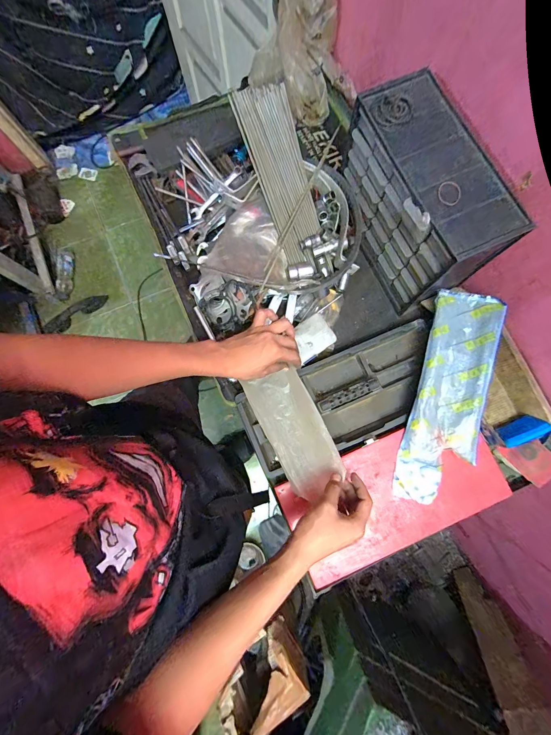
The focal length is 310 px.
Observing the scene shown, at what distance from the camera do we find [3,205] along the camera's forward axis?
1.26 m

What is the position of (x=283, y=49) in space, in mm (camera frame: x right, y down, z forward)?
(17, -644, 622)

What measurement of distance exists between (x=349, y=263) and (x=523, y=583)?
122.5cm

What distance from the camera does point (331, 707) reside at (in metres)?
0.79

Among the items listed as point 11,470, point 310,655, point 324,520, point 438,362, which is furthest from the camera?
point 310,655

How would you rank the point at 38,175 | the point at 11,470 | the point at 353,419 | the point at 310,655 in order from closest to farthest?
the point at 11,470, the point at 353,419, the point at 310,655, the point at 38,175

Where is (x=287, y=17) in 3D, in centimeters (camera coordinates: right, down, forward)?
(2.3, -65.9, 57.9)

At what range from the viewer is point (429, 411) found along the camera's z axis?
0.53 m

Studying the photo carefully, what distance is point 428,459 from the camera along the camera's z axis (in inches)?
20.71

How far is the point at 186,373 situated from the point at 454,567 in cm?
134.1

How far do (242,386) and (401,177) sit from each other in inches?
16.04

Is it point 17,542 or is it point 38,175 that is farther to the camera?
point 38,175

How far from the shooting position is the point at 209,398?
4.390ft

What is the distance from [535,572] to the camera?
1.01 m

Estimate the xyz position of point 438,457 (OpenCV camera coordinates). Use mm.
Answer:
(277, 152, 522)

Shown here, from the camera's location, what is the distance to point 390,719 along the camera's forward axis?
665mm

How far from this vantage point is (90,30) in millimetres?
1225

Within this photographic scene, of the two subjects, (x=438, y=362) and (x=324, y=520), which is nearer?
(x=324, y=520)

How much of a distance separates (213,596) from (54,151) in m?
1.96

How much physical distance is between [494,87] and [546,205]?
0.18 metres

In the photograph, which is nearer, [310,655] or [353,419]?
[353,419]

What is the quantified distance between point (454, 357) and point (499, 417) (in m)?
0.17

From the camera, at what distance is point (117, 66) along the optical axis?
4.299 feet
